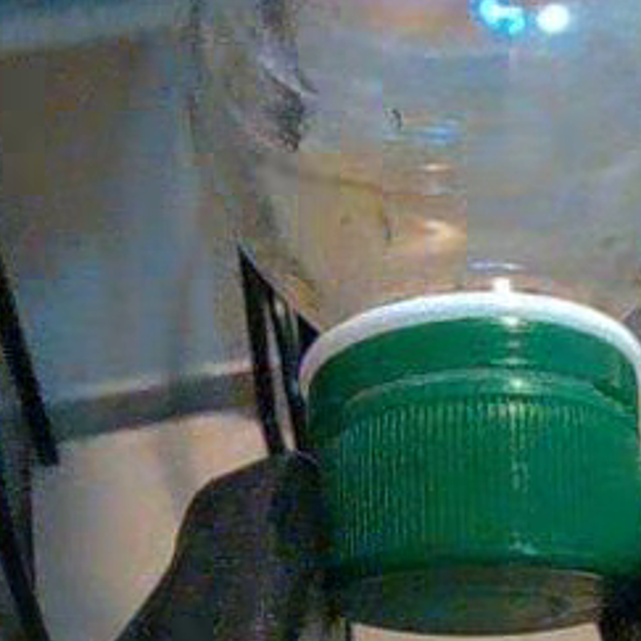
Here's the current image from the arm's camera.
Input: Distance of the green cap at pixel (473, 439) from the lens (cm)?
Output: 8.4cm
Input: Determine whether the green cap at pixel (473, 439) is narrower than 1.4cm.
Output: no
